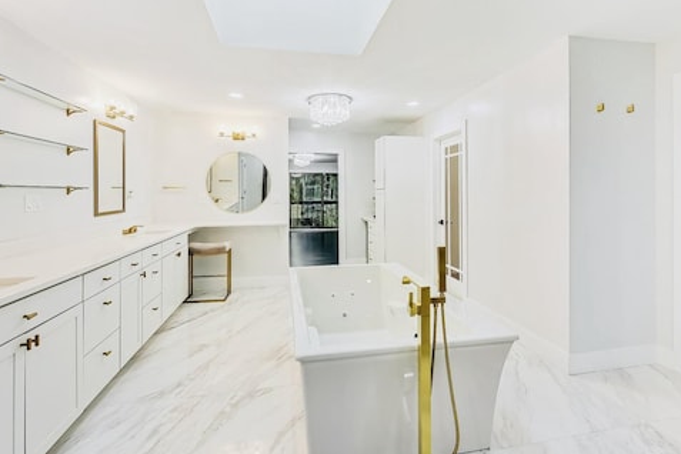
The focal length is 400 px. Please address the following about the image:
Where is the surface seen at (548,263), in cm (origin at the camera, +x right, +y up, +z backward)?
(153, -27, -278)

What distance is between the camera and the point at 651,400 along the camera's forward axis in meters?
2.22

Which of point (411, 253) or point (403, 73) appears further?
point (411, 253)

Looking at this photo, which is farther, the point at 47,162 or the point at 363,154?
the point at 363,154

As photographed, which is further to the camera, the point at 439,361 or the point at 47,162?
the point at 47,162

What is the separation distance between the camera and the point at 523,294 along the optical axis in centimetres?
311

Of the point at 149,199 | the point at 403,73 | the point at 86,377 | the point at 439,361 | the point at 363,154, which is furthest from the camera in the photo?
the point at 363,154

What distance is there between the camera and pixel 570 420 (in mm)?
2074

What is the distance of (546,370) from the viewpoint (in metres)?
2.66

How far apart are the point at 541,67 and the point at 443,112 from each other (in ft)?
6.08

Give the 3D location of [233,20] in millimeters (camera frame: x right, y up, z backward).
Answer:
(-715, 1407, -2777)

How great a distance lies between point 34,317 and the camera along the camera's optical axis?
182 cm

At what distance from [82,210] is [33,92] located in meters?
1.00

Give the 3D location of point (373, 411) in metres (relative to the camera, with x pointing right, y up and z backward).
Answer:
(0.15, -0.81, -1.76)

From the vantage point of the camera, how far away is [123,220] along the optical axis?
167 inches

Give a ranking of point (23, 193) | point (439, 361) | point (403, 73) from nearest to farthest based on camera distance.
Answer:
point (439, 361), point (23, 193), point (403, 73)

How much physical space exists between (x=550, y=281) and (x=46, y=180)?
142 inches

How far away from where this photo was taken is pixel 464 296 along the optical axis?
4163 mm

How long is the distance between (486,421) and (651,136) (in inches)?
90.4

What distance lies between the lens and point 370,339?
315 centimetres

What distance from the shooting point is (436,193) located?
16.5ft

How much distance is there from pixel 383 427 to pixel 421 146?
4.07 meters

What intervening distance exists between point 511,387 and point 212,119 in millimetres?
4581
